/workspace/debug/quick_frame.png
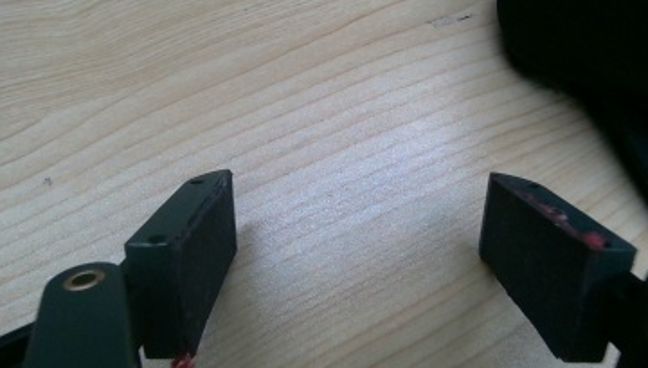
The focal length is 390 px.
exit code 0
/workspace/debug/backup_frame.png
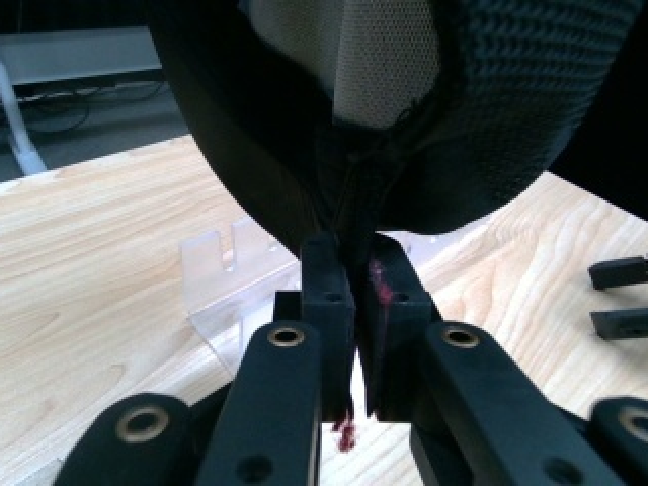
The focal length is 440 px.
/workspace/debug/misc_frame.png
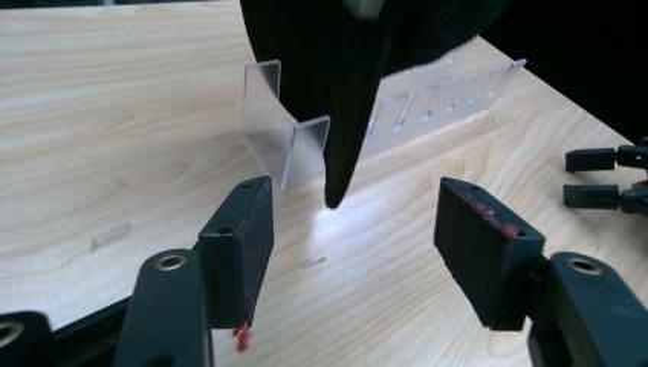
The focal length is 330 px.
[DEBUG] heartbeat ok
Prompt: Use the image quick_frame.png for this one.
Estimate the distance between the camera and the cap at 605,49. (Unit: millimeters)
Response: about 156 millimetres

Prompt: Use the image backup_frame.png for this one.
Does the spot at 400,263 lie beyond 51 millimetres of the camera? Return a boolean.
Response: true

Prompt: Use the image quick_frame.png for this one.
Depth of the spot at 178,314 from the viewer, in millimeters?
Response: about 74 millimetres

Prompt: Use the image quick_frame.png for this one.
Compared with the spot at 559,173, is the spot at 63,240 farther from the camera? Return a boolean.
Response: false

